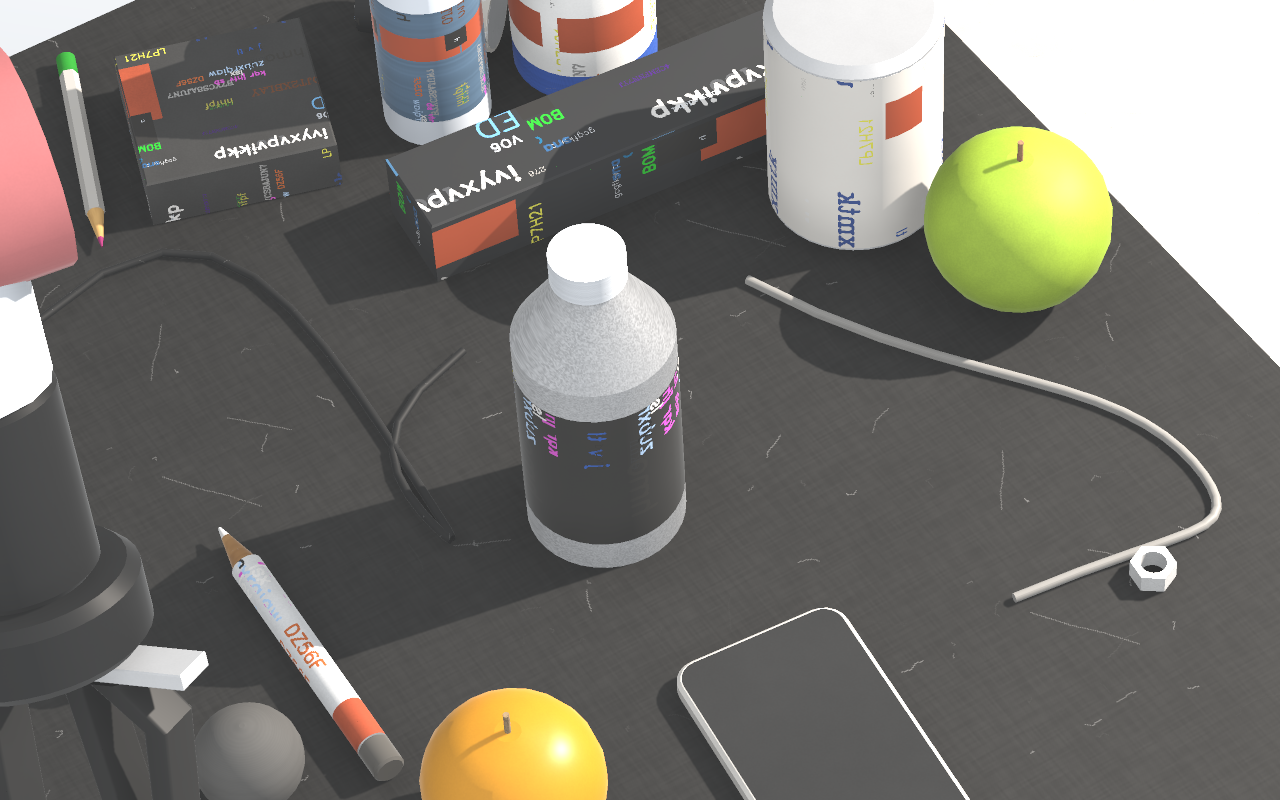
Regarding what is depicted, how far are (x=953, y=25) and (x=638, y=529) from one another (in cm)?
113.4

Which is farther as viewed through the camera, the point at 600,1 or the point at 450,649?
the point at 600,1

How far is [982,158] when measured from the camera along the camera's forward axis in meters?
1.749

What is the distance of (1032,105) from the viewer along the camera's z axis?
272.3 cm

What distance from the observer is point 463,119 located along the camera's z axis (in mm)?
1856

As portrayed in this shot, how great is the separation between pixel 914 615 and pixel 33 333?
0.442m

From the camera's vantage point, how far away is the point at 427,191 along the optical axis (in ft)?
5.902

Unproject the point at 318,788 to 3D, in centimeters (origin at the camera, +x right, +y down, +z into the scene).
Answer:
(-12.3, 14.9, 164.6)

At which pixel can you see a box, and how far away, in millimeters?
(227, 121), 1843 millimeters

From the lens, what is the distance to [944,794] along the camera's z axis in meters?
1.621

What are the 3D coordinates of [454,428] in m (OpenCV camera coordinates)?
(-0.076, 0.012, 1.760)

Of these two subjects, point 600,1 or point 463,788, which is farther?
point 600,1

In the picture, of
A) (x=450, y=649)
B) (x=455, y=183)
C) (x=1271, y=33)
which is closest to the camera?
(x=450, y=649)

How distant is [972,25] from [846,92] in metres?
1.050

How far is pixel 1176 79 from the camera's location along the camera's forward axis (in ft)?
8.962

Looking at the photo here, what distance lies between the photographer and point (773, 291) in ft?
5.890

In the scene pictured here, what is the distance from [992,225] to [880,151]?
2.38 inches

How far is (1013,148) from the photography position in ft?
5.740
